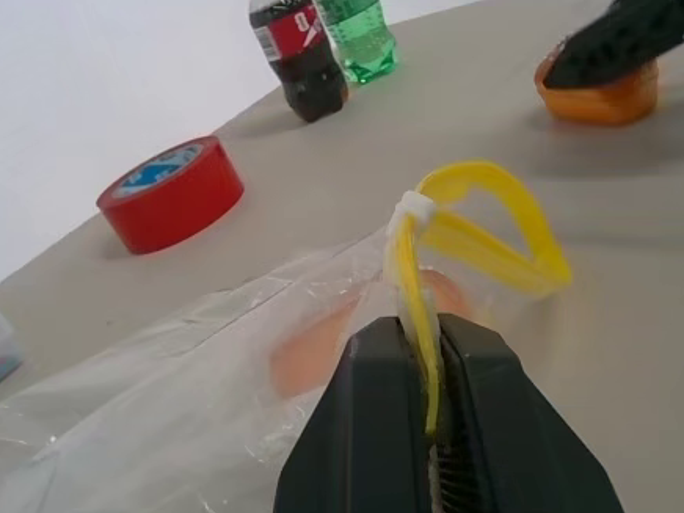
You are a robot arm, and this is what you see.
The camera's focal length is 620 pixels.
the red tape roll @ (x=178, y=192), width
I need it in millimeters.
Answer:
106
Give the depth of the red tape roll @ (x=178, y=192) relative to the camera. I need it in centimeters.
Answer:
47
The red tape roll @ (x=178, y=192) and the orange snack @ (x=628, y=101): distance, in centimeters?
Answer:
32
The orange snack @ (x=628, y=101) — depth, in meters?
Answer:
0.32
